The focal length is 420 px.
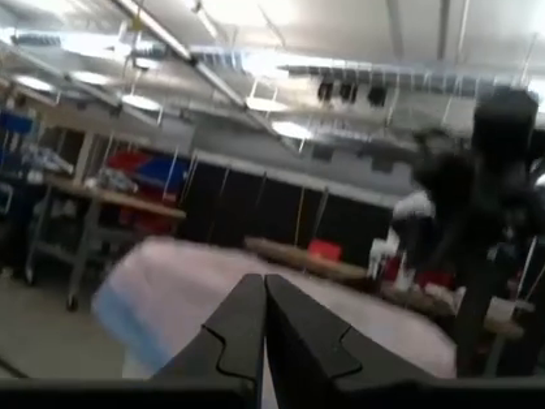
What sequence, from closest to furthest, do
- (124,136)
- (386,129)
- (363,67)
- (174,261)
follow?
1. (174,261)
2. (363,67)
3. (386,129)
4. (124,136)

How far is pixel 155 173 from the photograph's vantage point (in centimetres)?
471.9

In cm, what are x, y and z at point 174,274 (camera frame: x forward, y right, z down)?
(30.0, -7.1, 5.1)

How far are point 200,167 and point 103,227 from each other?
160.2 cm

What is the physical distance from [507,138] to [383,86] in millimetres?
3636

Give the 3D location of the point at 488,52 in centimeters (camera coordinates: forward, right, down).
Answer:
(344.6, 164.5, -116.1)

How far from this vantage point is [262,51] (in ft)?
13.017

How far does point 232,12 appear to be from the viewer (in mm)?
3644

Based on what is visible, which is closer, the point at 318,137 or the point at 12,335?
the point at 12,335

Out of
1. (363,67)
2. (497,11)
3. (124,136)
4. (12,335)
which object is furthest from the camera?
(124,136)

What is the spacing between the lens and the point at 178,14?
3779 millimetres

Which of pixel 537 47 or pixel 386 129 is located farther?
pixel 386 129

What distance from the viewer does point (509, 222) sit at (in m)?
0.457

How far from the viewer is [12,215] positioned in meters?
3.411

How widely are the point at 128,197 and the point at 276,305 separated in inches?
150.23

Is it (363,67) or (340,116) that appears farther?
(340,116)

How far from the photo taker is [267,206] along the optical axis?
182.82 inches

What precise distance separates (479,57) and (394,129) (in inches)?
41.88

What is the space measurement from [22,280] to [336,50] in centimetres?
346.3

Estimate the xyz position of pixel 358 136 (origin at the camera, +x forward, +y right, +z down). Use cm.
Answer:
(471.2, 91.3, -73.5)

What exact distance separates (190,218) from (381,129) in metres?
2.245

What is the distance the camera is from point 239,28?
384.5 cm

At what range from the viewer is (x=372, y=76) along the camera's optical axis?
12.589ft
